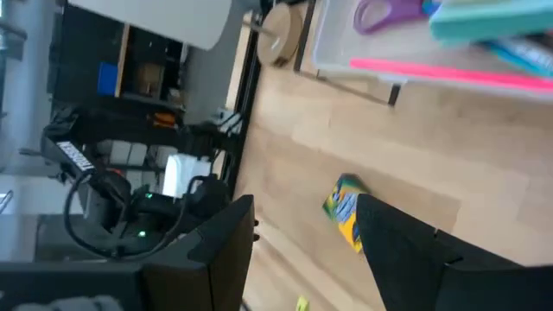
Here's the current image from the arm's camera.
If you guide a person sharing the camera's view toward the scissors by clock directions, with 12 straight ahead, is it closer to 9 o'clock or 3 o'clock?
Answer:
3 o'clock
From the wrist camera's view, on which side of the gripper, right or left, could another object sit while sharing the scissors's side?
Answer:
right
